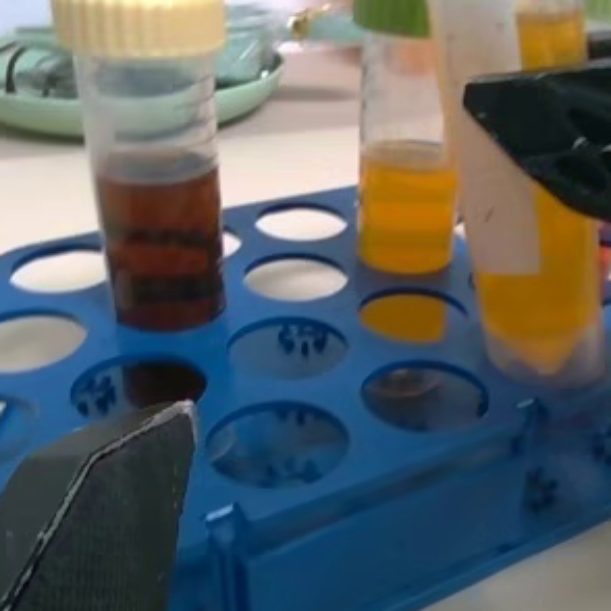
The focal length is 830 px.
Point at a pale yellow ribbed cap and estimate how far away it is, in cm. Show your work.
Location: (121, 13)
Edge pixels: (52, 15), (223, 15)
Apparent span = 223 - 52 = 171 px
True span ≈ 3.2 cm
Depth = focal length · true span / apparent span = 830 · 3.2 / 171 = 15.5 cm
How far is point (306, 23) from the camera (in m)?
0.50
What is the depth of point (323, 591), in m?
0.17
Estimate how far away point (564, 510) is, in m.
0.21
